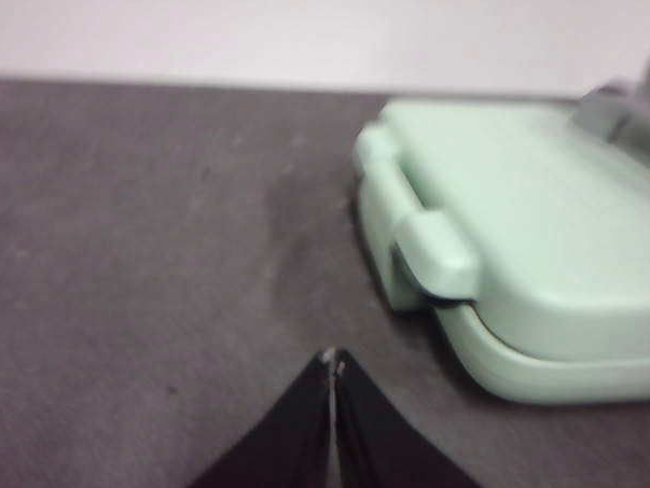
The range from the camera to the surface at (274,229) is 37.9 cm.
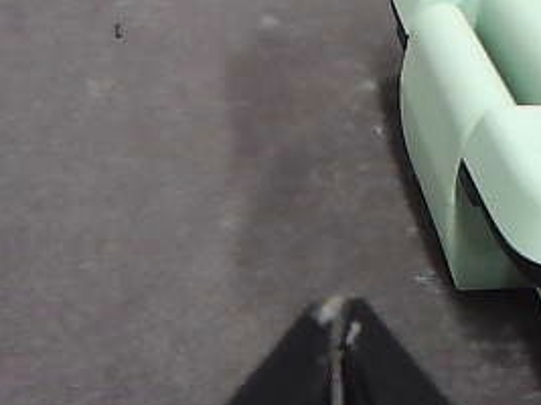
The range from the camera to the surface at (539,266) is 23.5 cm.
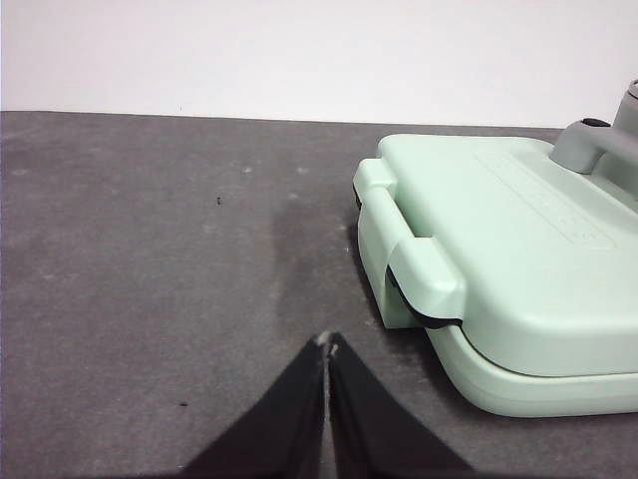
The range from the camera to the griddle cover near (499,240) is 25.2 cm.
